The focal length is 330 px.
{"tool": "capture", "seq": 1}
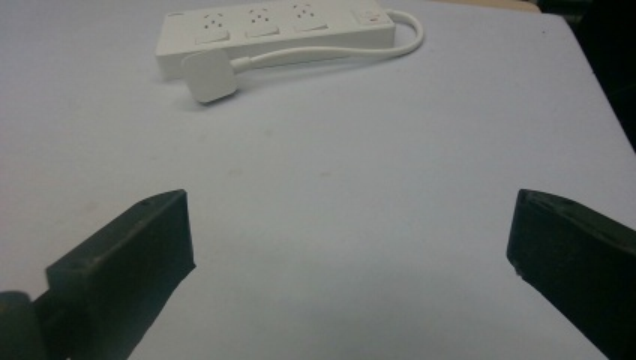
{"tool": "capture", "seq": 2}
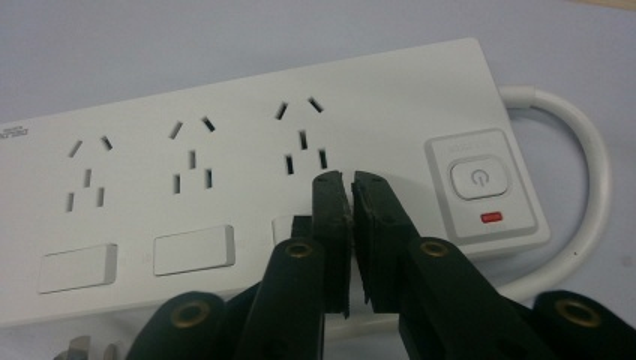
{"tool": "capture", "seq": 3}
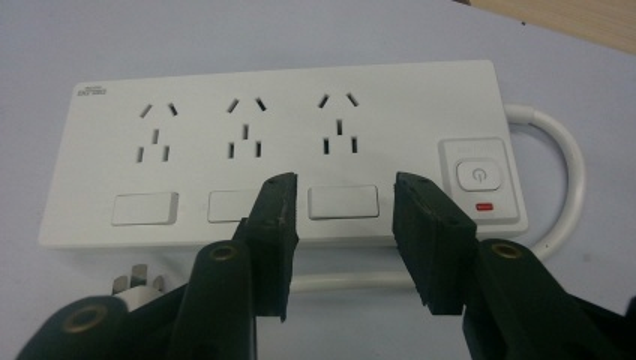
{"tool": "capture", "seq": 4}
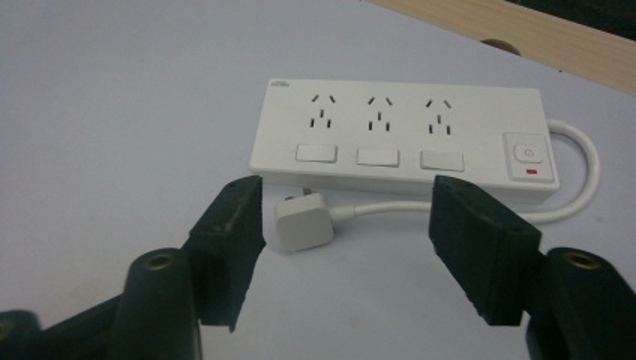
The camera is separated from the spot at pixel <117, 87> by 316 millimetres.
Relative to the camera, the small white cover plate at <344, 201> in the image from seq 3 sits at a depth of 139 millimetres.
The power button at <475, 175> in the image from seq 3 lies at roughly 137 millimetres from the camera.
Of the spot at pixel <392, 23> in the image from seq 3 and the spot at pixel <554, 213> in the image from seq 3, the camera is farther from the spot at pixel <392, 23> in the image from seq 3.
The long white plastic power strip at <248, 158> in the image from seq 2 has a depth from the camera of 125 millimetres.
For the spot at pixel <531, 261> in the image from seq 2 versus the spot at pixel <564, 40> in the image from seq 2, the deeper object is the spot at pixel <564, 40> in the image from seq 2.
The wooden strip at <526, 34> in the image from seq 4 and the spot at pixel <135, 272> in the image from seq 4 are 404 millimetres apart.
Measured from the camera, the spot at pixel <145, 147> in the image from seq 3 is 155 millimetres away.
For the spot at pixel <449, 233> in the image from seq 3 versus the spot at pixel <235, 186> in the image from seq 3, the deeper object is the spot at pixel <235, 186> in the image from seq 3.
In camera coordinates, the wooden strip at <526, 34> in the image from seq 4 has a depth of 333 millimetres.
